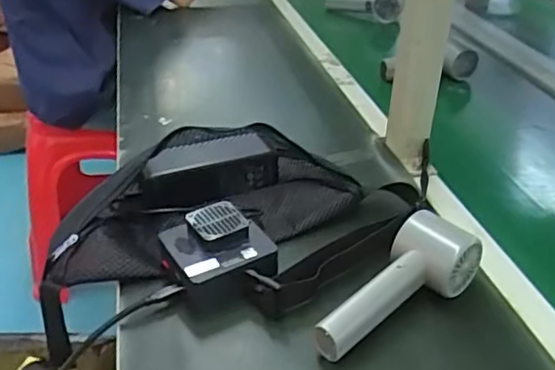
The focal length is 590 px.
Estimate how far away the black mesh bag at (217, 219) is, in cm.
52.7
